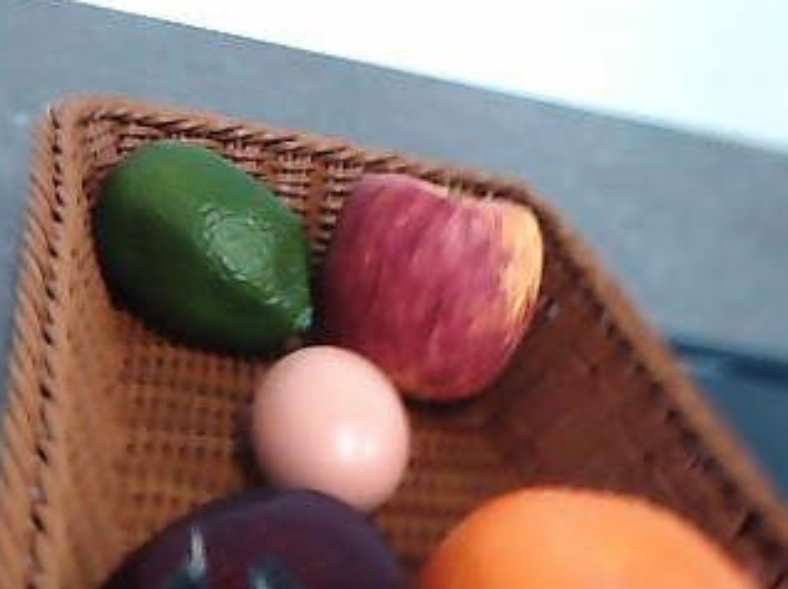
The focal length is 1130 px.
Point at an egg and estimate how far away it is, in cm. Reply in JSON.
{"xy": [334, 428], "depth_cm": 29.7}
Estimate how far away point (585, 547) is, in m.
0.24
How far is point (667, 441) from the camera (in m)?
0.32
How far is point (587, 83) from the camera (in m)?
0.77
